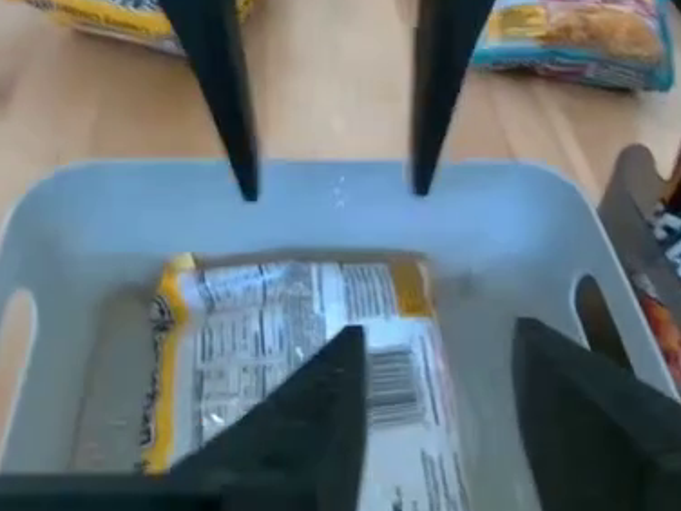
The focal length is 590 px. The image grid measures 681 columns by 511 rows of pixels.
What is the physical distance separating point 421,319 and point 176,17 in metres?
0.13

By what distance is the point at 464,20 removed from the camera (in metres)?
0.16

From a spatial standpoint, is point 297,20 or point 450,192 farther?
point 297,20

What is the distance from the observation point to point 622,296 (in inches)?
7.67

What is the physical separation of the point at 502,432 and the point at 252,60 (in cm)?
27.4

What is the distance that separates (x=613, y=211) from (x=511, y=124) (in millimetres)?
139

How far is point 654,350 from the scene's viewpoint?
7.01 inches

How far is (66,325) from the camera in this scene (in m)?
0.26

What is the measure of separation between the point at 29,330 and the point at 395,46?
28.7cm

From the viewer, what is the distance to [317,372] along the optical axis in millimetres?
84

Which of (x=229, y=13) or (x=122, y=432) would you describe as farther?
(x=122, y=432)

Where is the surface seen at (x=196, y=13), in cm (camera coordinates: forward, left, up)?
(15.4, 3.7, 6.2)

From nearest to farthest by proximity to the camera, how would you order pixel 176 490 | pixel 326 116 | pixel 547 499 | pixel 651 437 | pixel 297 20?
pixel 176 490
pixel 651 437
pixel 547 499
pixel 326 116
pixel 297 20

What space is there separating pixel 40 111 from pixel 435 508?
11.66 inches

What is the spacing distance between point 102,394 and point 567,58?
325 millimetres

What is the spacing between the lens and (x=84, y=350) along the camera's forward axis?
0.25 metres

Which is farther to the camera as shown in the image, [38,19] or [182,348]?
[38,19]

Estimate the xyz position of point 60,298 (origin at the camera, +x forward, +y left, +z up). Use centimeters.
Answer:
(25.0, 11.6, -1.8)

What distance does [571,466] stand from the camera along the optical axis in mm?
75

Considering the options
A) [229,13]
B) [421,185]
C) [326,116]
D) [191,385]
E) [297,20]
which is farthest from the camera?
[297,20]

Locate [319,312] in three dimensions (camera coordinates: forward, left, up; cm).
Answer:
(22.3, 0.7, -2.2)

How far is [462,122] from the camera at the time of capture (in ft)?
1.17

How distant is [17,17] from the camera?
389 millimetres
